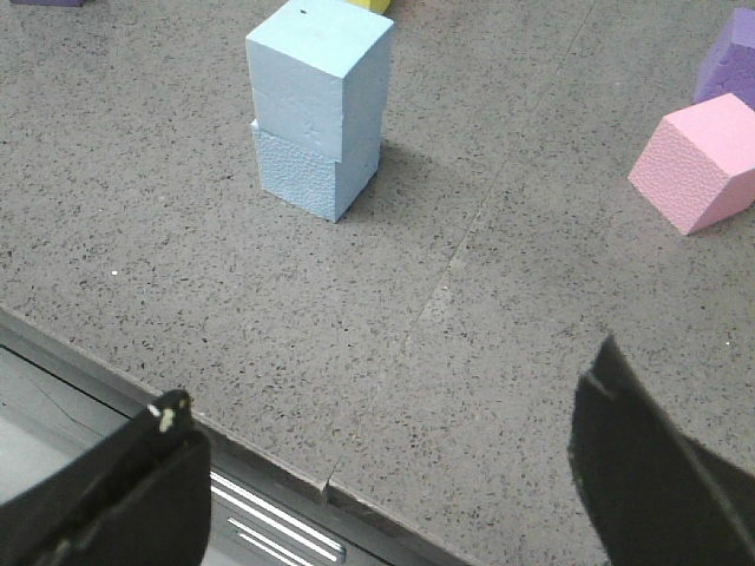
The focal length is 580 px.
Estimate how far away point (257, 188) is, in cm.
40.5
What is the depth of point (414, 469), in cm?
30.1
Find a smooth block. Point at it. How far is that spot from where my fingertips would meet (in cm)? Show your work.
Where the fingertips would meet: pixel (388, 428), depth ≈ 11.7 cm
Smooth block: pixel (319, 56), depth ≈ 30.0 cm
Ahead = object depth - fingertip depth = 30.0 - 11.7 = 18.3 cm
Right of the fingertips ≈ -3.1 cm
Down from the fingertips ≈ -14.2 cm
Distance = sqrt(ahead^2 + right^2 + down^2) = sqrt(18.3^2 + (-3.1)^2 + (-14.2)^2) = 23.4 cm
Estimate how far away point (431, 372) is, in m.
0.33
